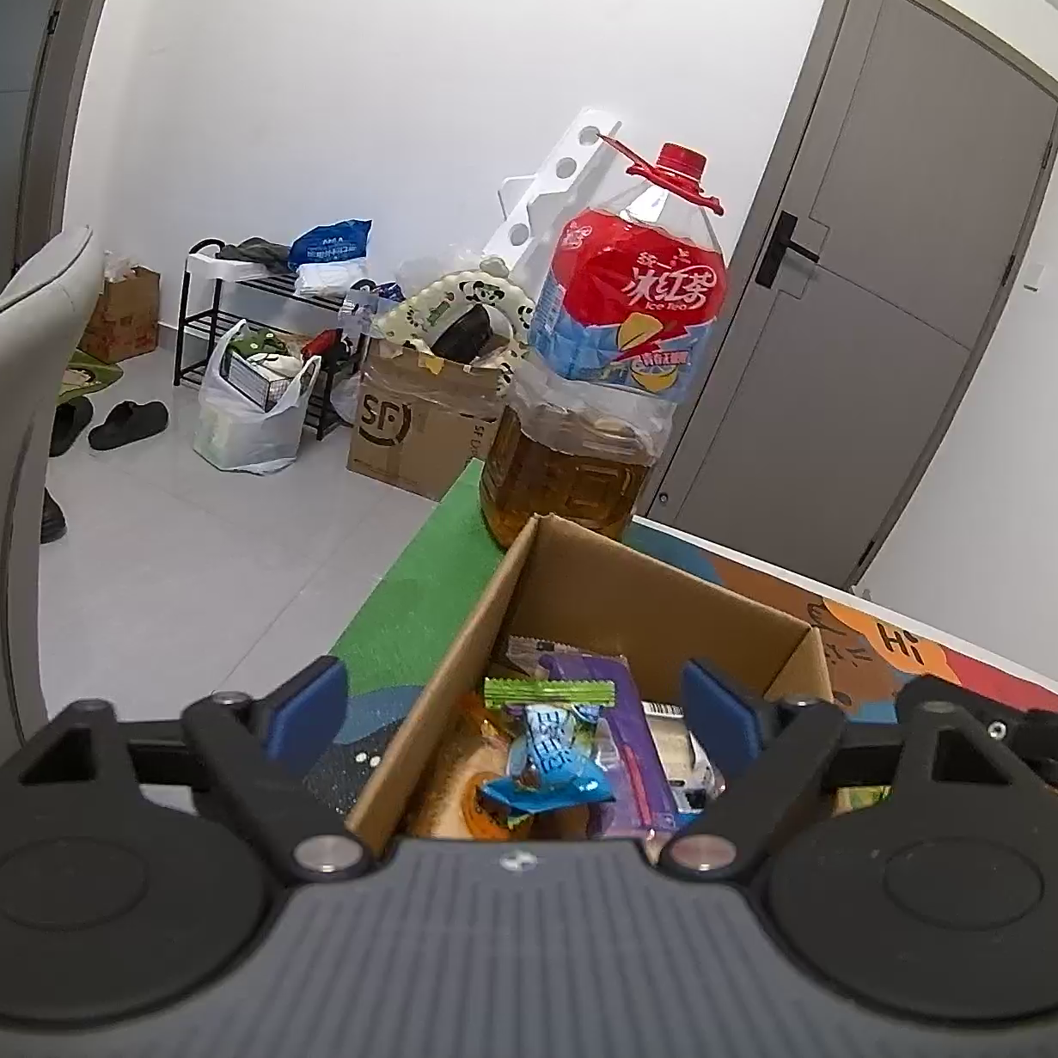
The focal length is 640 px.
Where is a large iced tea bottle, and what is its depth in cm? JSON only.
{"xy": [630, 303], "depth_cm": 35.8}
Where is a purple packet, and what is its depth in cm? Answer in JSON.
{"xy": [639, 811], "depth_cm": 20.1}
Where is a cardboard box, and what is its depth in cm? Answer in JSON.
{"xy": [425, 412], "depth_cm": 167.5}
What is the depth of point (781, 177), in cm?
149.2
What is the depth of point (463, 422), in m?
1.68
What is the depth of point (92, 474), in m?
1.43
